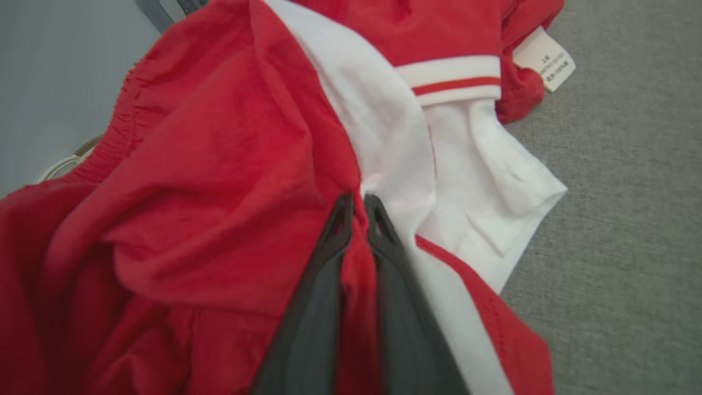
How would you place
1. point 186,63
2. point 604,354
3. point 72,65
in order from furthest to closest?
point 72,65, point 186,63, point 604,354

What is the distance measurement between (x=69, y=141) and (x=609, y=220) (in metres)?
0.644

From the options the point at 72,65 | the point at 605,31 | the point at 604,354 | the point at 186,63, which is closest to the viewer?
the point at 604,354

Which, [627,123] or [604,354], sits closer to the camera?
[604,354]

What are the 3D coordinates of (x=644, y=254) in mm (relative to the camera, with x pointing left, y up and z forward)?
(-106, -23, 90)

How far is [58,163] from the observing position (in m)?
0.396

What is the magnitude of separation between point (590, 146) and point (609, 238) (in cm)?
3.9

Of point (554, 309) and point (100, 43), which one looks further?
point (100, 43)

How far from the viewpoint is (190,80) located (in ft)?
0.367

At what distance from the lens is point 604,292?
0.288ft

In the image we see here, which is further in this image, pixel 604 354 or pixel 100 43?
pixel 100 43

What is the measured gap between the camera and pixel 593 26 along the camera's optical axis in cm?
13.6

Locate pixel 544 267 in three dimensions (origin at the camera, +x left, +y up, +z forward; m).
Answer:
(-0.070, -0.028, 0.094)

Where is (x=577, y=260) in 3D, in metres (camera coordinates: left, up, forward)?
(-0.082, -0.025, 0.093)

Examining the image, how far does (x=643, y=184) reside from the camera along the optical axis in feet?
0.325

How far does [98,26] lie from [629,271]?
0.676 m

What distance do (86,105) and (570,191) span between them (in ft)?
2.078

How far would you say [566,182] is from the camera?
10.4cm

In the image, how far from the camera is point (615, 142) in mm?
107

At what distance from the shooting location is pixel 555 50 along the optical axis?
0.124 meters

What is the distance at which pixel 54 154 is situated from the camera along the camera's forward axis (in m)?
0.394

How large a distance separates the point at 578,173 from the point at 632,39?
0.311ft
